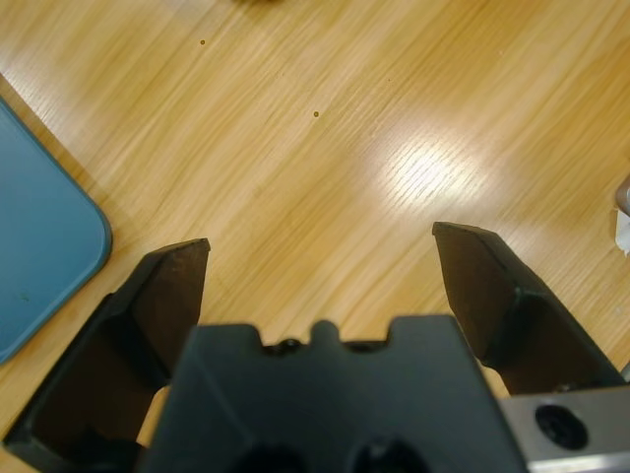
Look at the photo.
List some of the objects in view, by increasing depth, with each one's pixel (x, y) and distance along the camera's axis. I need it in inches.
- brown object: [317, 148], 8.6 in
- blue tray: [53, 237], 8.6 in

